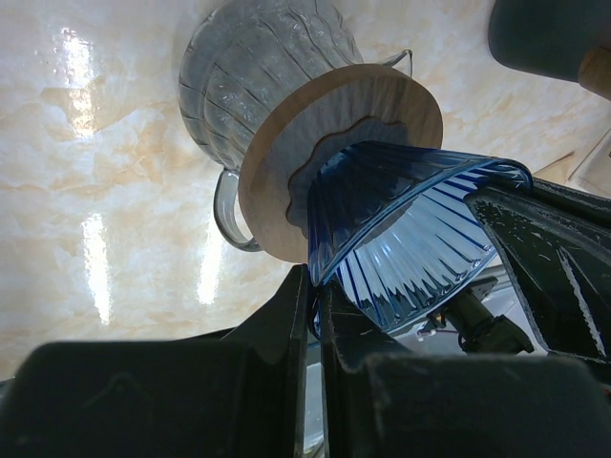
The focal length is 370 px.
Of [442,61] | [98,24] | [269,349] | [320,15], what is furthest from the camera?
[442,61]

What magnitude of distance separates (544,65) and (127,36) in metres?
0.276

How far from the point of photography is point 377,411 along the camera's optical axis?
3.0cm

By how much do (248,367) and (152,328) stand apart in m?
0.350

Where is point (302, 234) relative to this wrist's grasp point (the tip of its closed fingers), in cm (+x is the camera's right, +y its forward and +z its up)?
(-0.5, 2.2, 1.7)

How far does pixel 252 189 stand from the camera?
14.4 cm

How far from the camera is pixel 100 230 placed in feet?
0.820

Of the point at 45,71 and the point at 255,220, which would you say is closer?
the point at 255,220

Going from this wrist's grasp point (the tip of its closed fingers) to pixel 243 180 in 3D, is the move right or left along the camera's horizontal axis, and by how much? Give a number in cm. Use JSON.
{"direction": "left", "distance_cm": 2.7}

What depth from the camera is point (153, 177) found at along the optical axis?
242mm

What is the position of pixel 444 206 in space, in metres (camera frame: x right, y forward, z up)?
(0.059, 0.163, 0.010)

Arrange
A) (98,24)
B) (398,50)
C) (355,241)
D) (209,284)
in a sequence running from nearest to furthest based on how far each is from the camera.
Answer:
1. (355,241)
2. (98,24)
3. (398,50)
4. (209,284)

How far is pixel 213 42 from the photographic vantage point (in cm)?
19.2

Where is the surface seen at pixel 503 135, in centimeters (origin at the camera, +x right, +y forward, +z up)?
(20.5, 39.4, 10.0)

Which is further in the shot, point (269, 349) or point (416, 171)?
point (416, 171)

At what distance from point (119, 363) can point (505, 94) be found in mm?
399

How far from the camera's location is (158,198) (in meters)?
0.254

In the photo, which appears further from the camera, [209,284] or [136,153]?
[209,284]

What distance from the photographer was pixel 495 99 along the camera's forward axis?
346 mm

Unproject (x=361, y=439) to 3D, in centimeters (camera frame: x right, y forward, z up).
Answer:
(0.5, 3.3, -1.9)

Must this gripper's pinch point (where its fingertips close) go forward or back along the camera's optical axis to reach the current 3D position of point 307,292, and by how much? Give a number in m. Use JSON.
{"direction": "back", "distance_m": 0.034}

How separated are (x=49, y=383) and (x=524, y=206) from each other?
0.468 ft

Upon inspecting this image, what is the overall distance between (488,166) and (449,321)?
57.4 cm

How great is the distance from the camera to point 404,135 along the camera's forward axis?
16.0 centimetres

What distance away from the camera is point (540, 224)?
13.0 cm

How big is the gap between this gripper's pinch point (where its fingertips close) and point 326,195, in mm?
34

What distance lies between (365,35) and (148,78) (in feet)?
0.452
